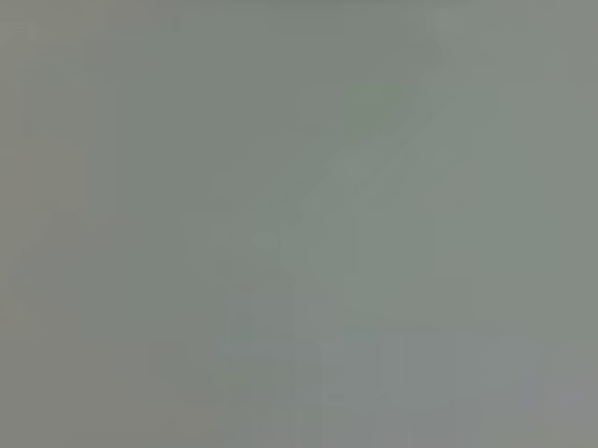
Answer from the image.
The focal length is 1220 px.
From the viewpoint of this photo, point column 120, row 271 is 39 cm away.
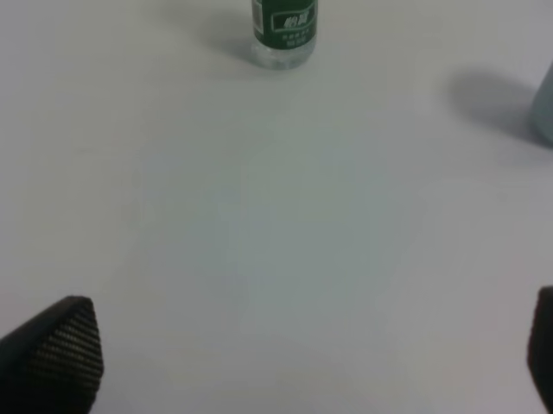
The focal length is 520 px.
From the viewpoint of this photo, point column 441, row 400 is 32 cm away.
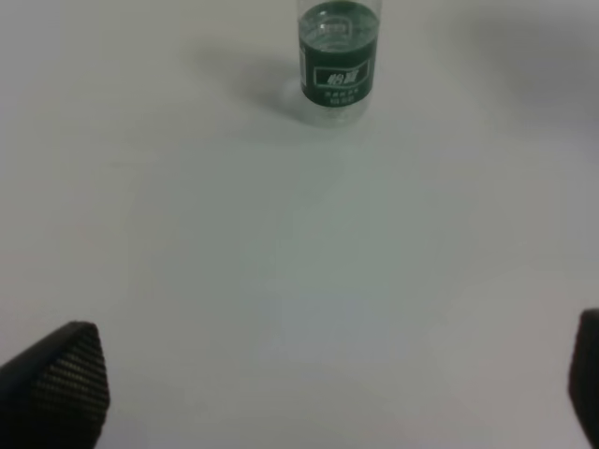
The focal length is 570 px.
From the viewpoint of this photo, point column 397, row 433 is 32 cm away.
